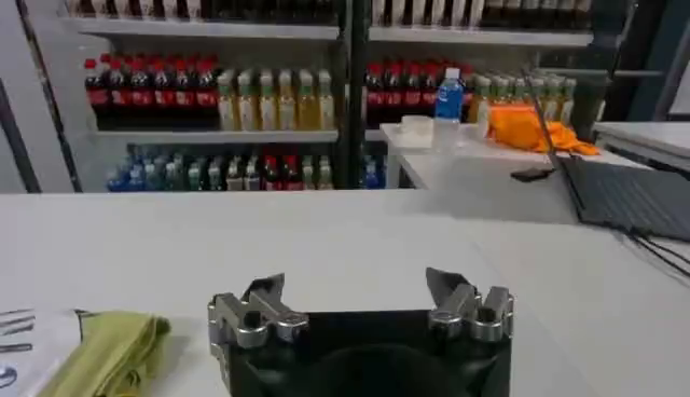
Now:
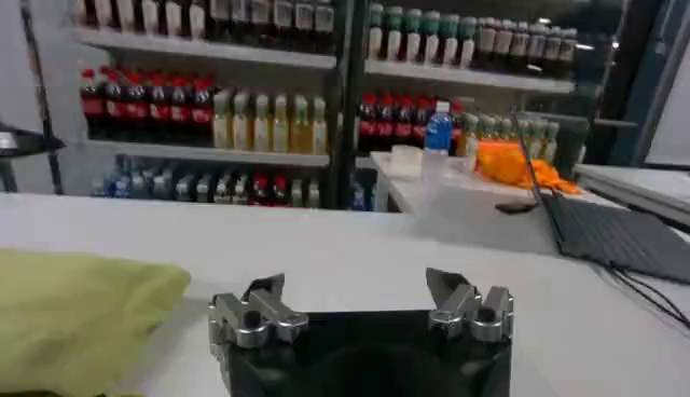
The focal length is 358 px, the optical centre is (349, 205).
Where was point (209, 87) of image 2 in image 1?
[212, 68]
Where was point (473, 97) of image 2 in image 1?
[484, 58]
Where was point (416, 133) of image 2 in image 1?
[426, 100]
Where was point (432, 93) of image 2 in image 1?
[441, 57]
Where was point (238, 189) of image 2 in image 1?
[249, 170]
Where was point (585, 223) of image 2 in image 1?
[606, 187]
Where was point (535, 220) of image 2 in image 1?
[552, 187]
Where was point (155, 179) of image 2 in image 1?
[167, 166]
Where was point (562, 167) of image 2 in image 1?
[580, 127]
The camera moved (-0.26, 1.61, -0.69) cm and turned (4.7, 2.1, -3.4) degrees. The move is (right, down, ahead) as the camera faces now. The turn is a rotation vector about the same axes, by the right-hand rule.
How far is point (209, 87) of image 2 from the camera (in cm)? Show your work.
Same point in image 1: (212, 68)
Lens distortion: small
Without the rotation = (212, 68) rotated by (-4.7, -2.1, 3.4) degrees = (208, 91)
Parallax in y = 91 - 87 = 4 px, too small to triangulate
Depth ≈ 129.9 cm
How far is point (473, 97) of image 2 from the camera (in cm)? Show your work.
Same point in image 1: (484, 58)
Lens distortion: small
Without the rotation = (484, 58) rotated by (-4.7, -2.1, 3.4) degrees = (473, 100)
Parallax in y = 100 - 97 = 3 px, too small to triangulate
Depth ≈ 168.1 cm
